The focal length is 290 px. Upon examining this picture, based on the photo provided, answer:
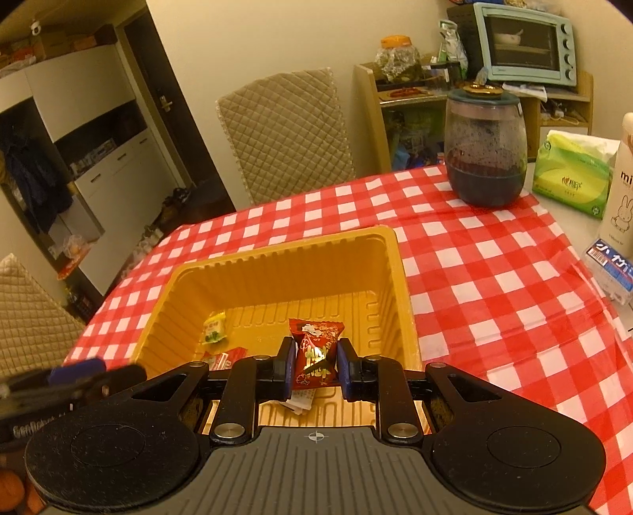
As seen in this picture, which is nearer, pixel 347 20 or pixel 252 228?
pixel 252 228

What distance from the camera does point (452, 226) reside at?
35.9 cm

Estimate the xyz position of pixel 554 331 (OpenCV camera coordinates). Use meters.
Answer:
(0.231, 0.056, 0.213)

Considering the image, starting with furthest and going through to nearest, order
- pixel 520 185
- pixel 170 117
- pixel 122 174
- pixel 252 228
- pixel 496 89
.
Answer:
pixel 170 117
pixel 122 174
pixel 252 228
pixel 520 185
pixel 496 89

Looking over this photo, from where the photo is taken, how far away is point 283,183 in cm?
109.1

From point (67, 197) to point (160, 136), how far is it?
4.257ft

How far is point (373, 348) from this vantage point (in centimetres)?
27.4

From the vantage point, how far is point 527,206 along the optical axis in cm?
34.4

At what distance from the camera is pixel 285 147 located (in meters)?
1.006

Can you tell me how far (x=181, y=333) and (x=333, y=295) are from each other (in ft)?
0.607

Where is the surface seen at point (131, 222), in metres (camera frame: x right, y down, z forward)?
(-1.583, -0.438, 2.169)

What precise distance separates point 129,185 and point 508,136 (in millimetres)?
2722

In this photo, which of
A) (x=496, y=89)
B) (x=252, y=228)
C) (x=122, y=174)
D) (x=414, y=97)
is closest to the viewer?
(x=496, y=89)

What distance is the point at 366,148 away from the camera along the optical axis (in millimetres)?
1196

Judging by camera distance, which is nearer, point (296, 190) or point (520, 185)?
point (520, 185)

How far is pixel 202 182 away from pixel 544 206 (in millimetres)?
3290

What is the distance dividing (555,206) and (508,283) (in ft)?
0.674

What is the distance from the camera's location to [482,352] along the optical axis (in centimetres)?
23.1

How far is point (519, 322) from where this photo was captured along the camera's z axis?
0.237 meters

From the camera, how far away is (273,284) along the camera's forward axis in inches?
13.37

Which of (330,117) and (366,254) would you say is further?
(330,117)

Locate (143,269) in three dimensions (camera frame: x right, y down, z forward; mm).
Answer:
(-344, -9, 519)

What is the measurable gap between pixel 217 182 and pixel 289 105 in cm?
226.2
